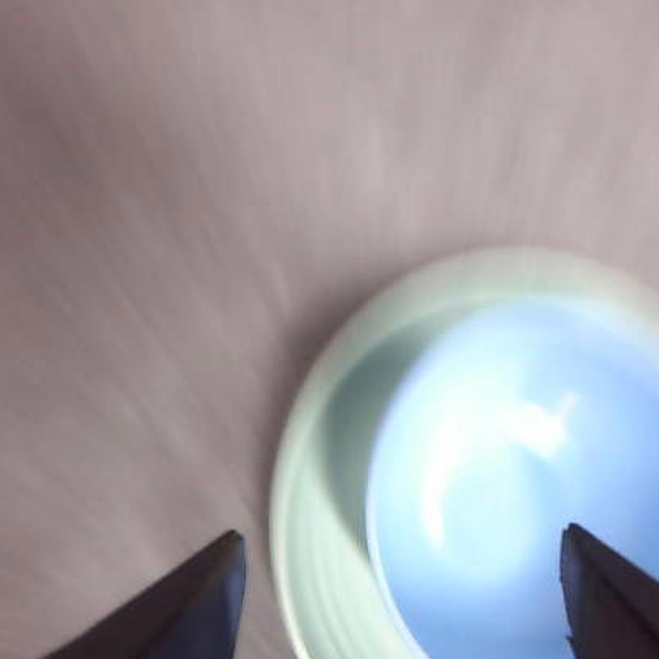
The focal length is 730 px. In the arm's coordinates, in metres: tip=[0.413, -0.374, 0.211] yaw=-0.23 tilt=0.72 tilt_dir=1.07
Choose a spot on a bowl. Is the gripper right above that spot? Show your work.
Bowl: pixel (545, 510)
Spot straight below the gripper: (311, 590)
Gap right in the image: about 0.100 m
Gap up in the image: about 0.034 m
Image right, in the arm's axes = (cos(yaw), sin(yaw)) = (cos(-0.23), sin(-0.23)) = (0.974, -0.228)
Image up, in the arm's axes = (-sin(yaw), cos(yaw)) = (0.228, 0.974)
Move = gap right * image right + gap up * image up = 0.100 * (0.974, -0.228) + 0.034 * (0.228, 0.974) = (0.105, 0.010) m
Goal = tip + move = (0.413, -0.374) + (0.105, 0.010) = (0.518, -0.364) m
Length of the move = sqrt(0.105^2 + 0.010^2) = 0.105 m
Lined up (within 0.02 m)? 0.105 >= 0.02, so no
